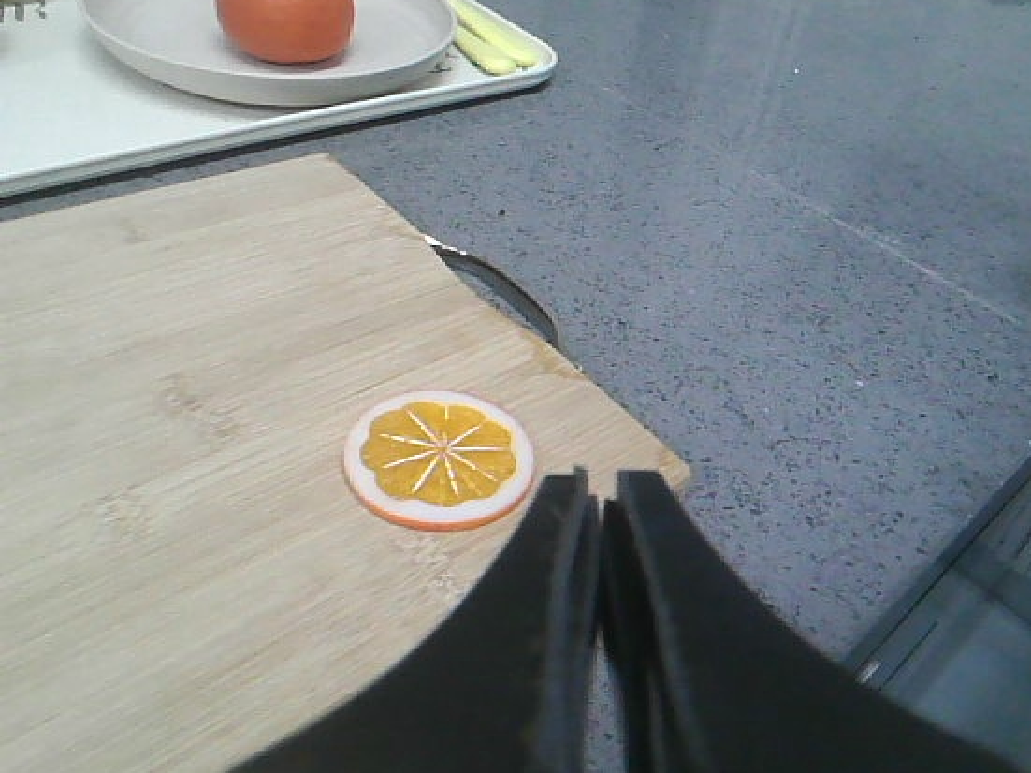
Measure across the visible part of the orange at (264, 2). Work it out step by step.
Physical span ≈ 7.0 cm
Endpoints: (216, 2), (352, 2)
Apparent span = 352 - 216 = 136 px
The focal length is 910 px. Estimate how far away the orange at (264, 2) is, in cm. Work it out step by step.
Depth = focal length × physical span / apparent span = 910 × 7.0 / 136 = 46.8 cm
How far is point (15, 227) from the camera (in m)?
0.349
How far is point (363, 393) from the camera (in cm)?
30.8
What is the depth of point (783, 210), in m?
0.492
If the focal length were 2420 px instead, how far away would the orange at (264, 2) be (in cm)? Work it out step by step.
Depth = focal length × physical span / apparent span = 2420 × 7.0 / 136 = 124.6 cm
